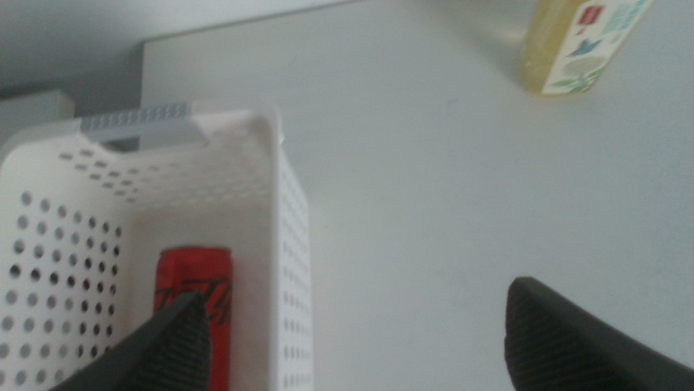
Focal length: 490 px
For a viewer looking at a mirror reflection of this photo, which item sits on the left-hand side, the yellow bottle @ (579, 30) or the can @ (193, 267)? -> The yellow bottle
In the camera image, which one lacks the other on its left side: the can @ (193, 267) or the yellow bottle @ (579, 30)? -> The can
